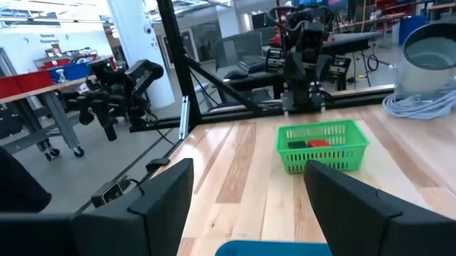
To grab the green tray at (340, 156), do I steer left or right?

right

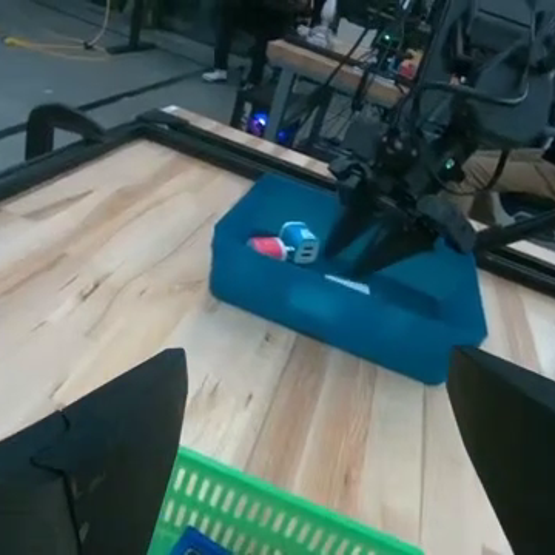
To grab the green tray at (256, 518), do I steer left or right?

left

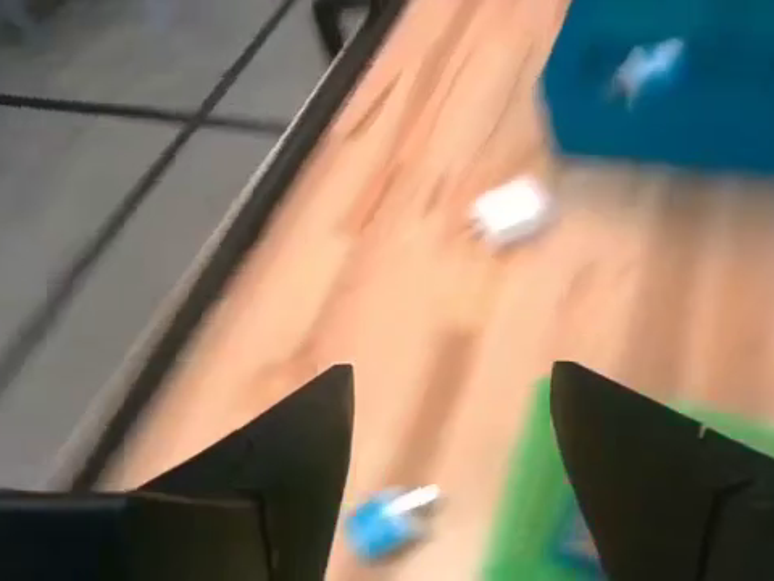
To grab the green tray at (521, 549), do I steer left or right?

right

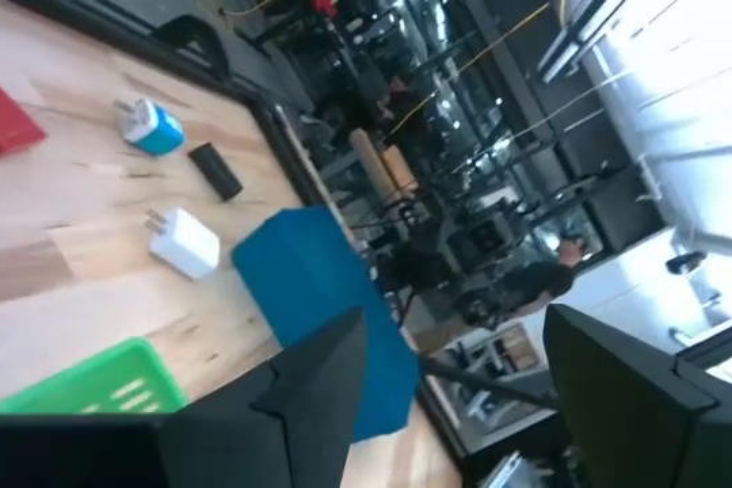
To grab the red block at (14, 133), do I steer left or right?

left

